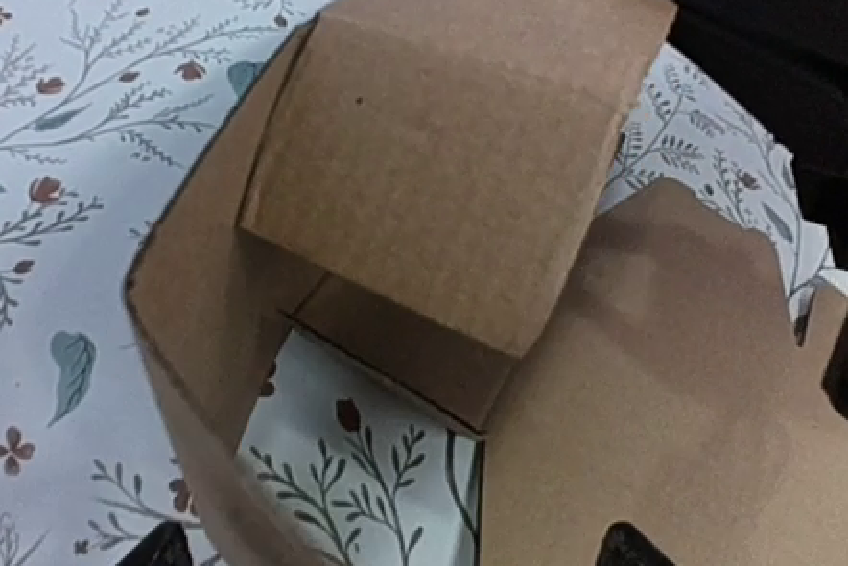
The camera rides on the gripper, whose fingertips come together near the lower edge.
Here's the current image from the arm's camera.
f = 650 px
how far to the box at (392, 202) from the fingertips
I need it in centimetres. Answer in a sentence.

The box at (392, 202) lies roughly 5.7 centimetres from the fingertips.

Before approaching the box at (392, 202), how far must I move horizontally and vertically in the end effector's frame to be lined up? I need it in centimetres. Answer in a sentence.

The sideways and vertical offset from the gripper's axis to the box at (392, 202) is 0.1 centimetres to the left and 4.7 centimetres up.

